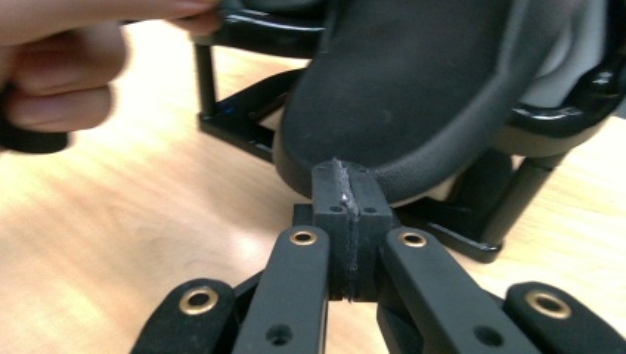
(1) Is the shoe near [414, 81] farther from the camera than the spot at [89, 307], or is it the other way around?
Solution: spot at [89, 307]
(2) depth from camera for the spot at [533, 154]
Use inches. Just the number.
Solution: 6.2
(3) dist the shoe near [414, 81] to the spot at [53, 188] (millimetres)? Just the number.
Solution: 248
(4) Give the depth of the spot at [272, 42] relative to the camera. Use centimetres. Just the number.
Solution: 20.1
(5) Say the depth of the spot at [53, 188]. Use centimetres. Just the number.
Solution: 22.6
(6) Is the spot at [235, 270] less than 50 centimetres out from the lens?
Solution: Yes.
